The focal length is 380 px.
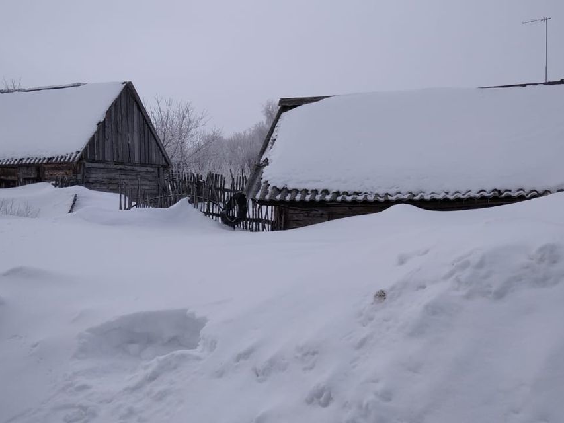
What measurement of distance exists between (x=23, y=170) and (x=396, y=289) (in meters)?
16.7

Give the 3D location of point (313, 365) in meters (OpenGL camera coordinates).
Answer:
(0.19, -0.92, -2.28)

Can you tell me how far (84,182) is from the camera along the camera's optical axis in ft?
47.3

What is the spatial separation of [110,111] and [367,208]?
12.6 m

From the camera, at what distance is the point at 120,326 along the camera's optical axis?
3173 mm

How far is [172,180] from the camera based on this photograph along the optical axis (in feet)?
43.9

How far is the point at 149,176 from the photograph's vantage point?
1786 centimetres

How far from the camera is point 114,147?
52.0ft

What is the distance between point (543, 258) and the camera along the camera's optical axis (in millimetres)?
2323

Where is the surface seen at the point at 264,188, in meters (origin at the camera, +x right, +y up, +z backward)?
(-0.36, 0.48, -7.91)

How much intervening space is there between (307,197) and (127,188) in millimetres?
11229

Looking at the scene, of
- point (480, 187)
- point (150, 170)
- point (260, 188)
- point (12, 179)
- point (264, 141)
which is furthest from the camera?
point (150, 170)

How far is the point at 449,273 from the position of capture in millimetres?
2474

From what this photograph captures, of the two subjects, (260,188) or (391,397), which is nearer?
(391,397)

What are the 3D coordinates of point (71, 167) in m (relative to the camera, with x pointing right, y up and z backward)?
(-7.99, 1.67, -14.44)

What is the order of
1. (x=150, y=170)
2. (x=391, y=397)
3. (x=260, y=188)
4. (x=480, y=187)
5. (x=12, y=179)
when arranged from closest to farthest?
(x=391, y=397) < (x=480, y=187) < (x=260, y=188) < (x=12, y=179) < (x=150, y=170)

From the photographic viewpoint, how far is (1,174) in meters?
15.2

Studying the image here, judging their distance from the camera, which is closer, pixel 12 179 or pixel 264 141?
pixel 264 141

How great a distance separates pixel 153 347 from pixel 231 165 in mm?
48102

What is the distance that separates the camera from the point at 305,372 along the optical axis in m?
2.26

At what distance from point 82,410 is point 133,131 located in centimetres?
1638

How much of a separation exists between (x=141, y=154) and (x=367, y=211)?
12.9 metres
